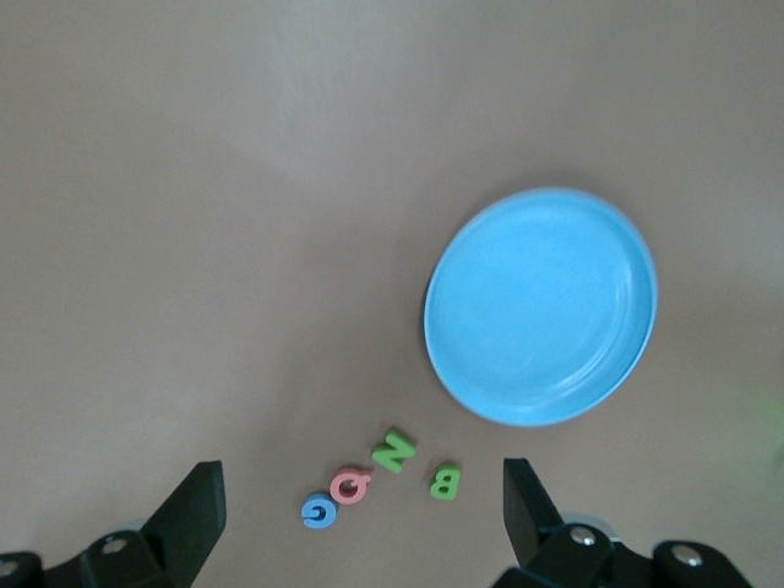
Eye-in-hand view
Input: relative position of the blue plate at (x=540, y=303) wrt fingertips in gripper coords
No need to be exact.
Output: The blue plate at (x=540, y=303) is 0.14 meters to the right, 0.03 meters up and 0.25 meters forward.
